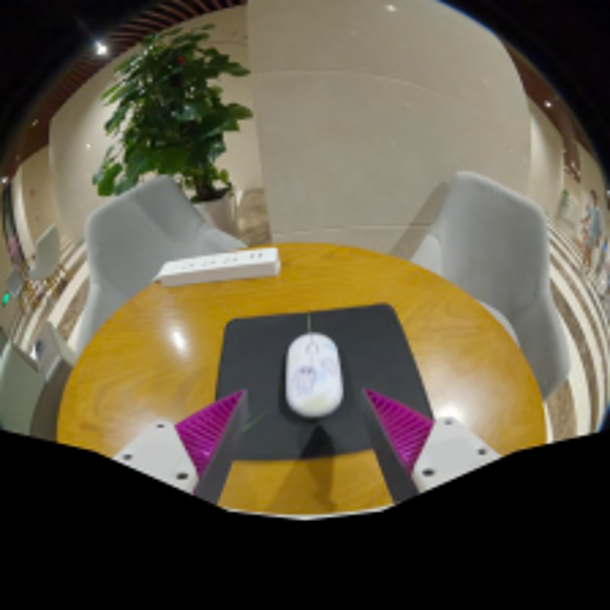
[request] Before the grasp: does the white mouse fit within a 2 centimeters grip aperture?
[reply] no
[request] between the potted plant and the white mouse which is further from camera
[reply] potted plant
